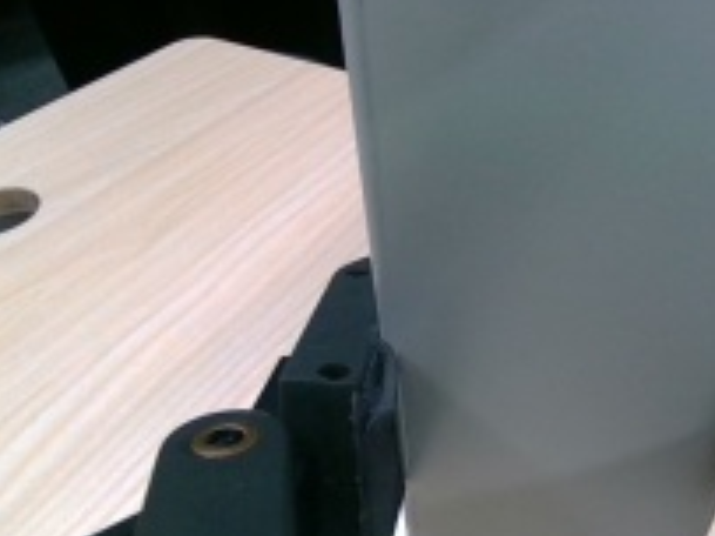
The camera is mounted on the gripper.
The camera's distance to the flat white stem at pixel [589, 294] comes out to 2.9in.
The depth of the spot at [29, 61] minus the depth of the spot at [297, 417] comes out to 82.0in.
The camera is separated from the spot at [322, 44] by 56.6in.
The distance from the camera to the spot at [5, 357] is 15.0in.
